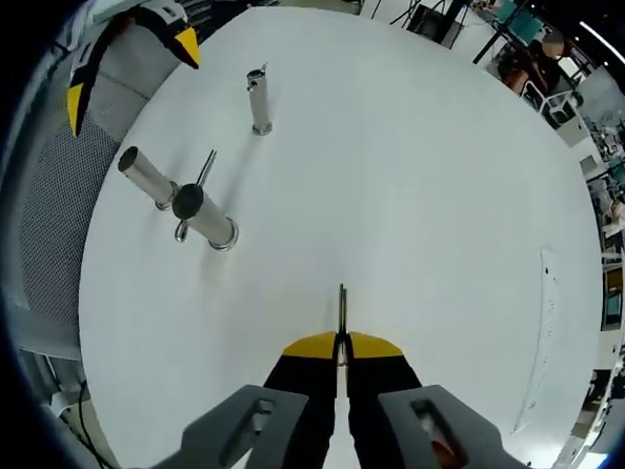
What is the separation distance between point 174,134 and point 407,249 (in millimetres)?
252

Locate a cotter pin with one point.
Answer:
[340, 309]

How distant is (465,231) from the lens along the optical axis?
0.181m

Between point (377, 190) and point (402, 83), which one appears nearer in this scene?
point (377, 190)

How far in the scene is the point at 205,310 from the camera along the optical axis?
147mm

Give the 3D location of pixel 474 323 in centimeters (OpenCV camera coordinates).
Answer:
(15.1, 8.5, 15.8)

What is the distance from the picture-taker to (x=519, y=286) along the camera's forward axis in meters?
0.172

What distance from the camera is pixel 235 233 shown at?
0.522 ft

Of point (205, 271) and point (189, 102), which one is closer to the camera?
point (205, 271)

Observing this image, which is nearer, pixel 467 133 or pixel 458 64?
pixel 467 133

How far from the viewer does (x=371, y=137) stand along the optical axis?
197mm

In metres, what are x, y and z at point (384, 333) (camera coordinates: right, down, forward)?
(0.054, 0.077, 0.153)

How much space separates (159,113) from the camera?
188 mm

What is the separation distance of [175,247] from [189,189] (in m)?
0.080

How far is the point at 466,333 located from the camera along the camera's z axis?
0.155 metres

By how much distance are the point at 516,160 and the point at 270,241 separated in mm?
375

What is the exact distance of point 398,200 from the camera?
7.15 inches

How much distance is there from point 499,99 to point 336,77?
14.80 inches
